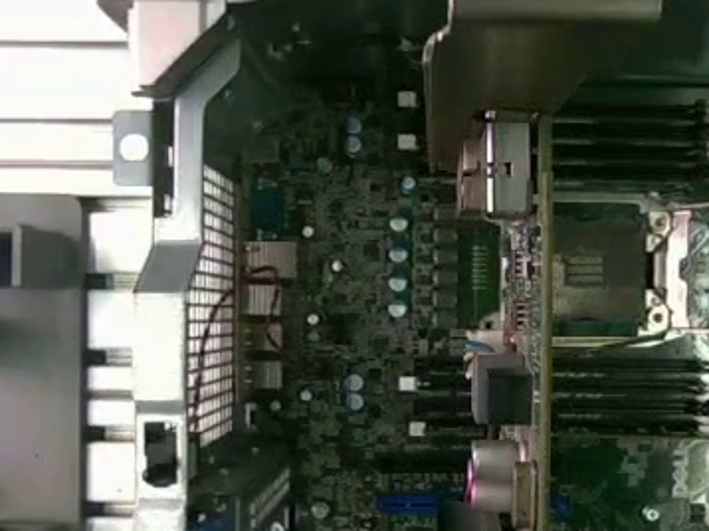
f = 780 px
* **pixel (266, 226) range from camera (cm):** 38.5
* **real distance pixel (173, 292) to pixel (238, 119) (cm):** 9.2
* **pixel (442, 365) vs pixel (177, 234) closest:** pixel (177, 234)
